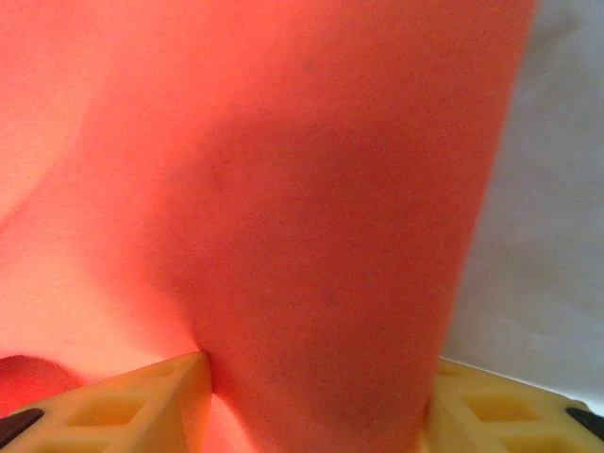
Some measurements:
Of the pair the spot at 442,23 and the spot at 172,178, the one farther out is the spot at 172,178.
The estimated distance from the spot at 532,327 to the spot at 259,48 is 9.0 cm.
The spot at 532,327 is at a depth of 8.7 cm.
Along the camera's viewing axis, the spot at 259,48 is 8.2 cm out.
